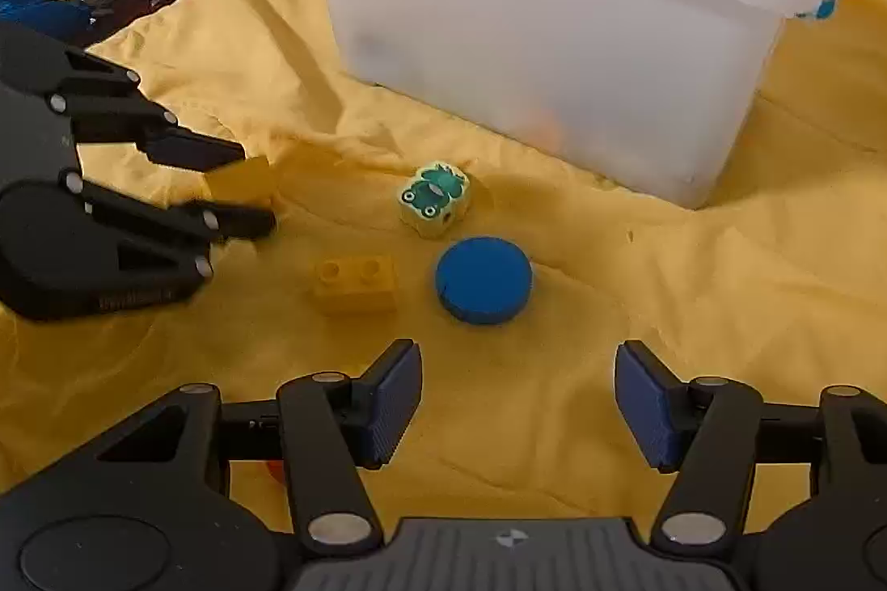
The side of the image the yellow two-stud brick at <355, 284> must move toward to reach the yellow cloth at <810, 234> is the right.
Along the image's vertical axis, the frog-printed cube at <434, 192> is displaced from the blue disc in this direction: up.
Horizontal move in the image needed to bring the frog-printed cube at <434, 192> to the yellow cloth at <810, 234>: right.
